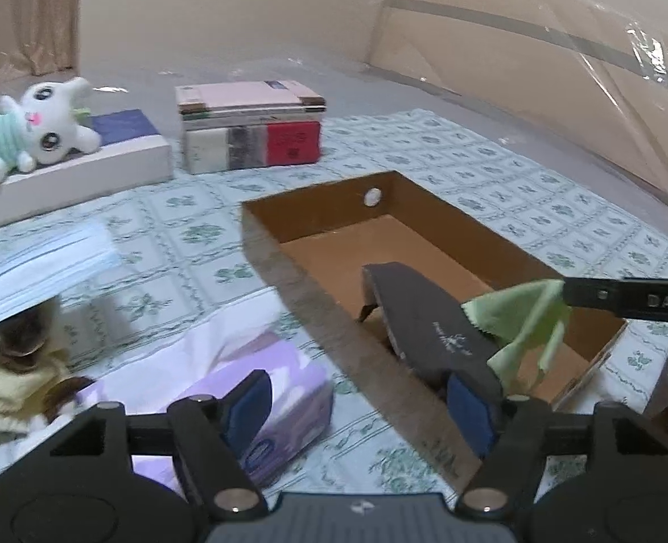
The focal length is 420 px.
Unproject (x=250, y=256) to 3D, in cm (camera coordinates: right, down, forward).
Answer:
(-8.7, -1.6, 43.7)

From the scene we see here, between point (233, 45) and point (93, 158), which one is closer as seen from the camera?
point (93, 158)

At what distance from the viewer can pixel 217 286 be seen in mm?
415

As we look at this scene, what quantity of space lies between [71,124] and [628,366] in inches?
30.08

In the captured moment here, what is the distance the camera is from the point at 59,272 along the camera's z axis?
0.269 m

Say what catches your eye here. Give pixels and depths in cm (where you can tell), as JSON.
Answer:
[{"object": "dark case", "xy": [430, 325], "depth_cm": 30.4}, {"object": "purple tissue pack", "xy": [282, 399]}]

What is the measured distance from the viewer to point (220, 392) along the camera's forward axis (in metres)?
0.225

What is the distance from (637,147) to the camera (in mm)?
961

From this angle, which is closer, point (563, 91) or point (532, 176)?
point (532, 176)

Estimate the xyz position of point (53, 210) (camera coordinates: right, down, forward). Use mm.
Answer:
(-400, -86, 505)

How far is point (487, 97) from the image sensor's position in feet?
4.387

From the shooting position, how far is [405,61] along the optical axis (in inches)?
62.78

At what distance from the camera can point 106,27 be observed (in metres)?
1.062

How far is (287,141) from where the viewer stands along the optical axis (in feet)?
2.184

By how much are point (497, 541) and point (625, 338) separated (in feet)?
1.607

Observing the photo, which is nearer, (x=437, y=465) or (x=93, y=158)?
(x=437, y=465)

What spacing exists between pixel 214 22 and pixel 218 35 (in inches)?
2.12

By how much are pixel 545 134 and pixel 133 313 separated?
4.041 feet
